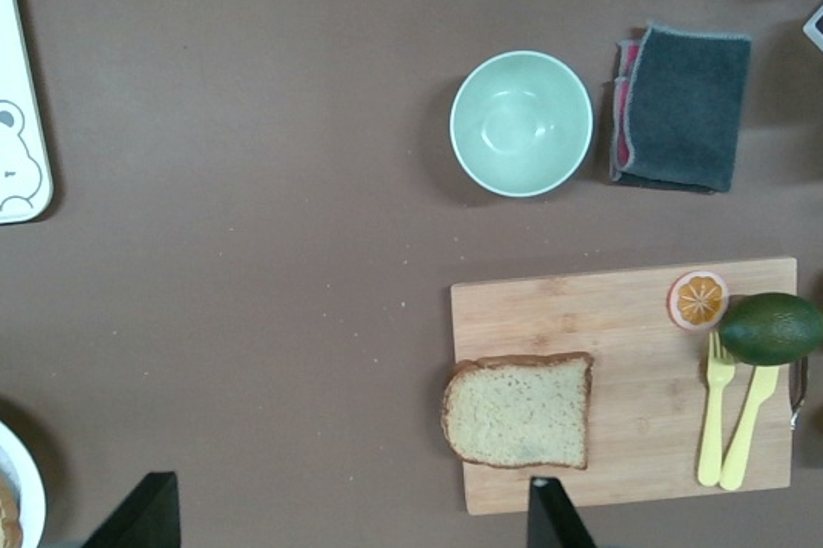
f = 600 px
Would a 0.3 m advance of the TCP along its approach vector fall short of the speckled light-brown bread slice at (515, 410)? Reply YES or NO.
YES
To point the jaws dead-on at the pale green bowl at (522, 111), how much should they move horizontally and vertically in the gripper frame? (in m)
0.126 right / 0.163 up
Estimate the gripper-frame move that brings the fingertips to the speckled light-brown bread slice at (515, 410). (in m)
0.126 right / 0.116 down / 0.391 forward
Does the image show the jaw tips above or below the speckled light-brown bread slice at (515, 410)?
below
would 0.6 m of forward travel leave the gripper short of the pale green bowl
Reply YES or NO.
NO
